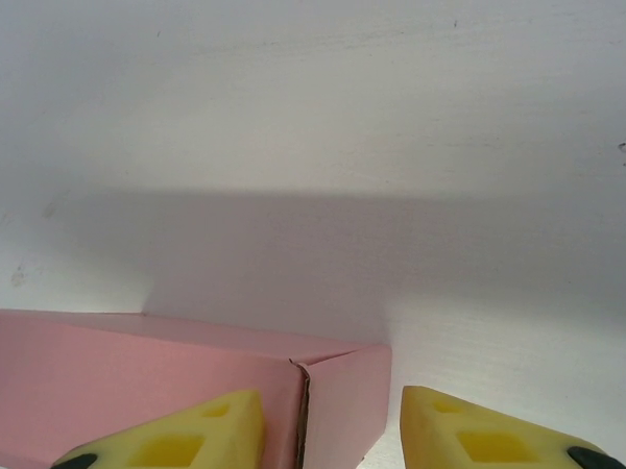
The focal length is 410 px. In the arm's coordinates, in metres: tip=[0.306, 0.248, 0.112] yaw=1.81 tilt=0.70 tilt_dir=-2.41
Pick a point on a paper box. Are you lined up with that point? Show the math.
Paper box: at (76, 377)
Going straight down, the gripper lands at: (407, 358)
Error right in the picture ≈ -0.085 m
Error up in the picture ≈ 0.001 m
Picture right, in the arm's axes = (cos(yaw), sin(yaw)) = (cos(1.81), sin(1.81)) = (-0.237, 0.972)
Picture up, in the arm's axes = (-sin(yaw), cos(yaw)) = (-0.972, -0.237)
Move = error right × picture right + error up × picture up = -0.085 × (-0.237, 0.972) + 0.001 × (-0.972, -0.237) = (0.019, -0.083) m
New position = tip + move = (0.306, 0.248) + (0.019, -0.083) = (0.325, 0.165) m
Length of the move = √(0.019² + (-0.083)²) = 0.085 m
Lined up (within 0.02 m)? 0.085 ≥ 0.02, so no
